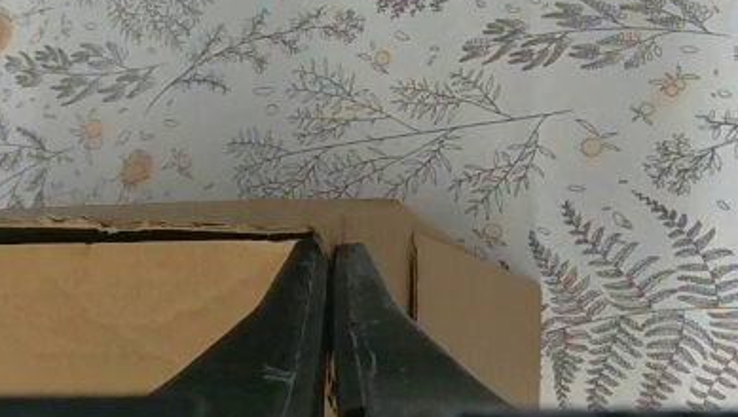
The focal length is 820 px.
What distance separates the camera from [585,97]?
0.360 meters

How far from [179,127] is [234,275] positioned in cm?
24.7

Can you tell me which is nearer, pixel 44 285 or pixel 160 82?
pixel 44 285

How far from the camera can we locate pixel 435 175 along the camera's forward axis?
379 mm

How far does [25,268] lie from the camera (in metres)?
0.219

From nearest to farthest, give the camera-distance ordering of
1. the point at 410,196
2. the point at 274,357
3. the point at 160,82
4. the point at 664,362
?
the point at 274,357, the point at 664,362, the point at 410,196, the point at 160,82

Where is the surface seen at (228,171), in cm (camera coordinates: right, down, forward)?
(-7.2, -1.9, 41.5)

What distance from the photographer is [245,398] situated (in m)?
0.081

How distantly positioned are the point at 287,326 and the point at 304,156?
0.301m

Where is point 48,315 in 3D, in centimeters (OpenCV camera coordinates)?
(-8.6, 2.9, 21.8)

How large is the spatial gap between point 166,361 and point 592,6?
25.3 cm

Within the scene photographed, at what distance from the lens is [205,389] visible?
0.084m

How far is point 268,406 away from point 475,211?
0.976ft

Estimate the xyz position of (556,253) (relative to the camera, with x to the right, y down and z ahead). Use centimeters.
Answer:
(8.0, 1.9, 35.6)

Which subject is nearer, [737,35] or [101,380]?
[101,380]

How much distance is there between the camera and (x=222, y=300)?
0.201 meters

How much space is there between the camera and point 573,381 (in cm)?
34.7

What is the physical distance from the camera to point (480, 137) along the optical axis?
373mm

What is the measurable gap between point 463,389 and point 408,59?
320 mm

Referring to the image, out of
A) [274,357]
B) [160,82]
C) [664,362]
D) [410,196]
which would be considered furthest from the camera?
[160,82]

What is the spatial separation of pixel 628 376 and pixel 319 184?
162 millimetres

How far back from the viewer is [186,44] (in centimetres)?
43.4

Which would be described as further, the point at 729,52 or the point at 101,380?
the point at 729,52
